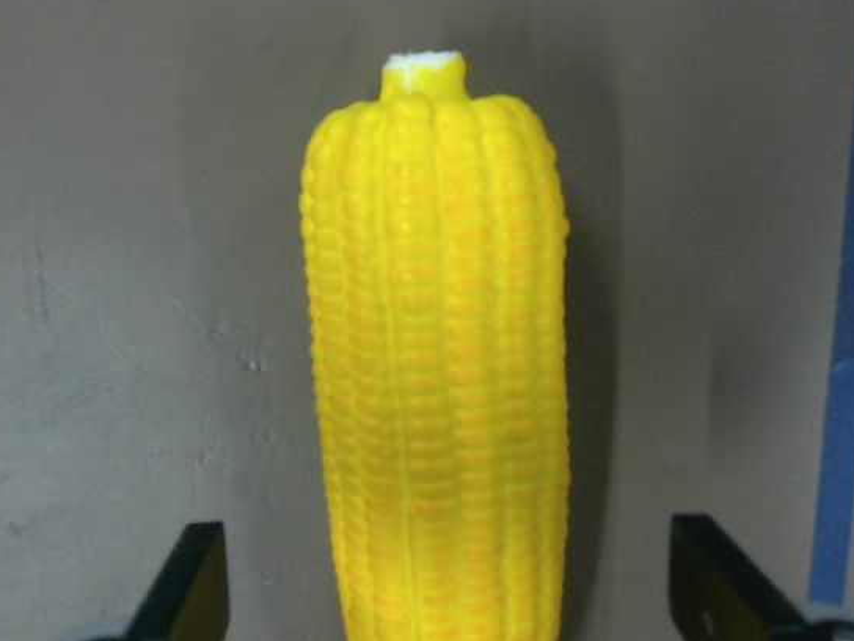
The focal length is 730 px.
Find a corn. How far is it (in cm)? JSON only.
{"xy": [434, 206], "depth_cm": 12.2}
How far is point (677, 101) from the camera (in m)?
0.164
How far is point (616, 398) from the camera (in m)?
0.176
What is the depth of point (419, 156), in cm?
12.2
